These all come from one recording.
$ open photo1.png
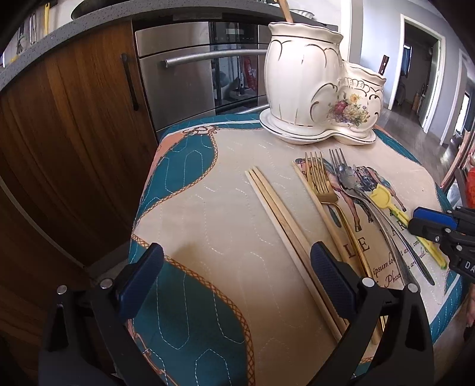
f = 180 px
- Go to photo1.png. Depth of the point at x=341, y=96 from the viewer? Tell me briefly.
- 16 cm from the camera.
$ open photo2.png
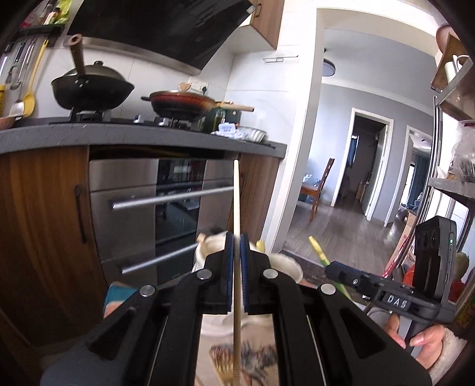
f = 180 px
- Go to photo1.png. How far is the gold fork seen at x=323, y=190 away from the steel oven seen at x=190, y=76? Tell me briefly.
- It comes to 45 cm.
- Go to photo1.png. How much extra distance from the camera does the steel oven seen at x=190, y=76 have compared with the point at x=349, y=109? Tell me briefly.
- That's about 24 cm.
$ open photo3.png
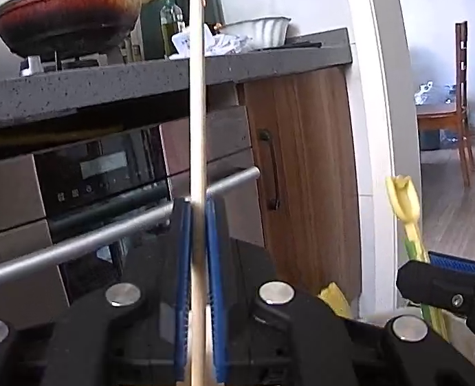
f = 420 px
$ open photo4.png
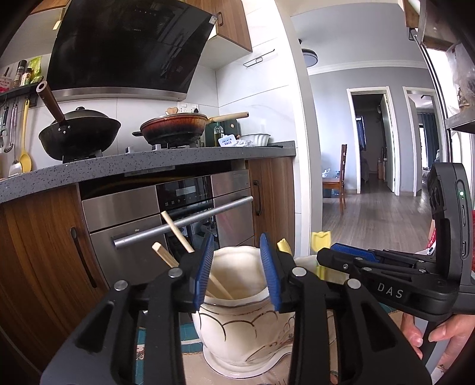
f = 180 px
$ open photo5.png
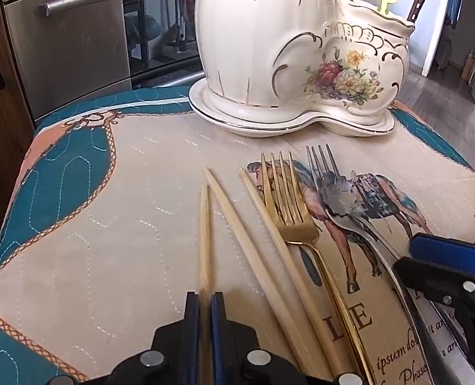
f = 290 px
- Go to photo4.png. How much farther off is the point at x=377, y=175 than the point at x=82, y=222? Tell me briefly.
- About 360 cm further away.
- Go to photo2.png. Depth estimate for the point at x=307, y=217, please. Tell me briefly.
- Around 244 cm.
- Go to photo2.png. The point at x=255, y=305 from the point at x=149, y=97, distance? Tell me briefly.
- Roughly 90 cm in a straight line.
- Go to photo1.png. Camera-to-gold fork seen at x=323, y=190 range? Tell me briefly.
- I'd estimate 17 cm.
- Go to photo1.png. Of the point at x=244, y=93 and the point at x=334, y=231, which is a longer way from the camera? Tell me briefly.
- The point at x=244, y=93 is deeper.
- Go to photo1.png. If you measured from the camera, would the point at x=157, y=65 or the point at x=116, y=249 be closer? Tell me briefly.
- Pretty sure it's the point at x=157, y=65.
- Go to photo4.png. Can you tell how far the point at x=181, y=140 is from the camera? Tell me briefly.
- That's 74 cm.
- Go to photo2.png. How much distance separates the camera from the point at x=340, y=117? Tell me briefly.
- It's roughly 295 cm from the lens.
